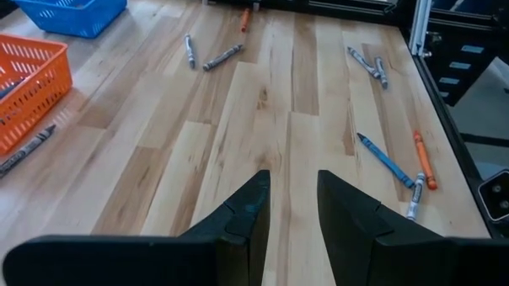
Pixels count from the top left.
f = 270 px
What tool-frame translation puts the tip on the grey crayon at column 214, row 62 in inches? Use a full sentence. My fingers reach the grey crayon at column 214, row 62 once I move 4.0 in to the left, 0.7 in up and 13.6 in forward.
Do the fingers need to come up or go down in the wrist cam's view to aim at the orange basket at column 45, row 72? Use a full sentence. To point right at the orange basket, the image-frame shift for the gripper is up.
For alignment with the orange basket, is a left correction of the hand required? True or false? True.
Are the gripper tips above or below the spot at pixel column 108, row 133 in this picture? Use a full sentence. The gripper tips appear below the spot at pixel column 108, row 133 in the picture.
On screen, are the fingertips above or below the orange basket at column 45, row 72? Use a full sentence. In the frame, the fingertips are below the orange basket at column 45, row 72.
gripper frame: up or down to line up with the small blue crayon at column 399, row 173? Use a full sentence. For pointing at the small blue crayon at column 399, row 173, the required vertical shift in the gripper's frame is down.
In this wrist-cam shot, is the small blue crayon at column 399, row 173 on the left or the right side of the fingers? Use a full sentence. Relative to the end effector, the small blue crayon at column 399, row 173 falls on the right.
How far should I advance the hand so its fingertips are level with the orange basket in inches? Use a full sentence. Projected onto the approach axis, the distance from the fingertips to the orange basket comes to 8.9 in.
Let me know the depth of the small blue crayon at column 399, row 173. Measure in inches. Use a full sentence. Relative to the camera, the small blue crayon at column 399, row 173 sits at a depth of 12.8 in.
